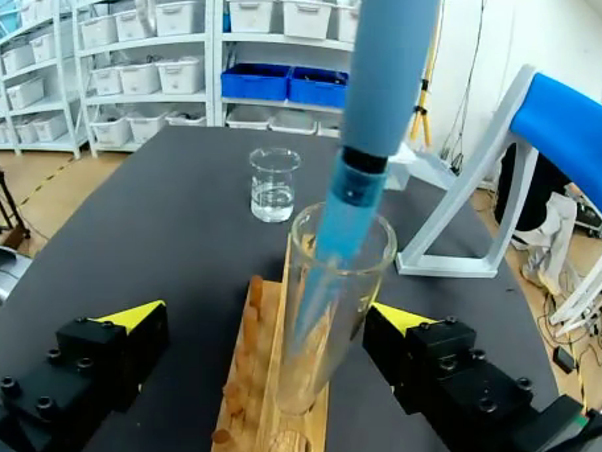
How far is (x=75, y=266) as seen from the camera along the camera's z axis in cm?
26.0

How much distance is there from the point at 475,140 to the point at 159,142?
2677 mm

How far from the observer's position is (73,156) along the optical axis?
188.1 centimetres

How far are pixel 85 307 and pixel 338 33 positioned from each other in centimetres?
177.1

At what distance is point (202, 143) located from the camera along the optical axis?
0.541 meters

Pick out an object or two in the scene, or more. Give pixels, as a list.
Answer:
- tube (322, 321)

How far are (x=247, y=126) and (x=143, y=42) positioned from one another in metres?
0.969

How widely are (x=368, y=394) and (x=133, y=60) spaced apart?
2.676 metres

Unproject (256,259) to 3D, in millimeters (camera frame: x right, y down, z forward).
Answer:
(-51, 39, 320)

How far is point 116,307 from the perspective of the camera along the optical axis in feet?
0.775

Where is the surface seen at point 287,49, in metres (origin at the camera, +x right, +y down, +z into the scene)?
(-0.075, -1.371, 1.868)

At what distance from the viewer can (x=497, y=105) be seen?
6.410 ft

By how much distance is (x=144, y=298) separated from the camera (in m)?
0.253

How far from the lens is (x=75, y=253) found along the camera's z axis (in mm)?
274

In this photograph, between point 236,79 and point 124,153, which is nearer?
point 236,79

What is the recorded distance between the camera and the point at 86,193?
152.1 centimetres

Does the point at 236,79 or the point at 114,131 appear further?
the point at 114,131

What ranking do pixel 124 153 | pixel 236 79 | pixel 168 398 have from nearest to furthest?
pixel 168 398
pixel 236 79
pixel 124 153
